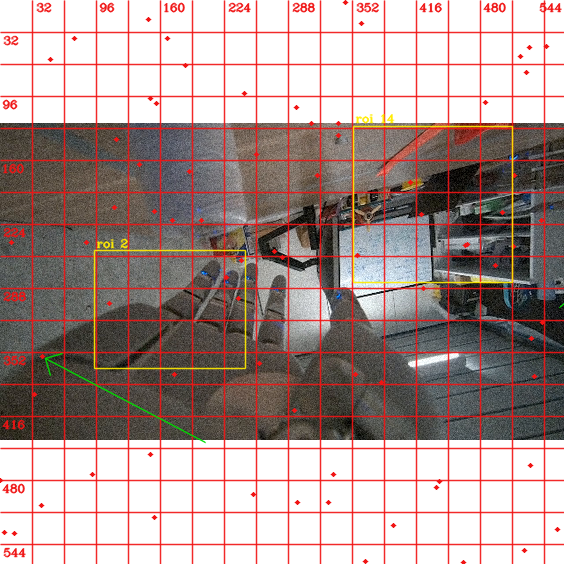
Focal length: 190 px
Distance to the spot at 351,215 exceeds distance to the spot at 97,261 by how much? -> ~62.8 centimetres.
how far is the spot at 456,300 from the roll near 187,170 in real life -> ~294.2 centimetres.
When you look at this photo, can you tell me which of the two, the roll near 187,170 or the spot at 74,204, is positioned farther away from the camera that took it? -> The spot at 74,204.
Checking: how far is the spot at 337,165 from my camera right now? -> ~37.2 centimetres.
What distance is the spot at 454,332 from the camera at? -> ~245.0 centimetres.
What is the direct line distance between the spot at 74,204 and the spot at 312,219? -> ~67.0 centimetres.
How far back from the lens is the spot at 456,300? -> ~219.6 centimetres.
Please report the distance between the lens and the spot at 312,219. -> ~77.6 centimetres.
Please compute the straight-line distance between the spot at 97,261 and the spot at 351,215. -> ~103.5 centimetres.
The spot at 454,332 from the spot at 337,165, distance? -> ~304.5 centimetres.
